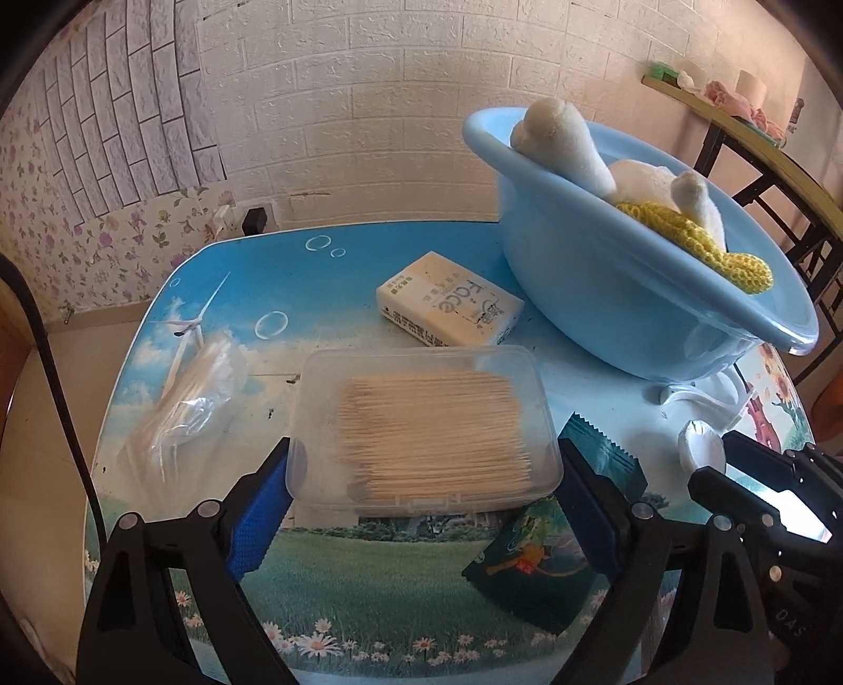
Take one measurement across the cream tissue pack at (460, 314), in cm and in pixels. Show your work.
Physical span: about 6.4 cm
Edge pixels: (392, 276), (502, 338)
Apparent span = sqrt((502 - 392)^2 + (338 - 276)^2) = 126 px
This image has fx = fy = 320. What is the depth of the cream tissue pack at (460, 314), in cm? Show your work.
Distance = focal length * physical span / apparent span = 320 * 6.4 / 126 = 16.3 cm
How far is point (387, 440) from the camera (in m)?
0.11
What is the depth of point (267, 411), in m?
0.14
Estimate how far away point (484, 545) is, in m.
0.11
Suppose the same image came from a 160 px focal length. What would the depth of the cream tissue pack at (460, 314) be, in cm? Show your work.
Distance = focal length * physical span / apparent span = 160 * 6.4 / 126 = 8.1 cm
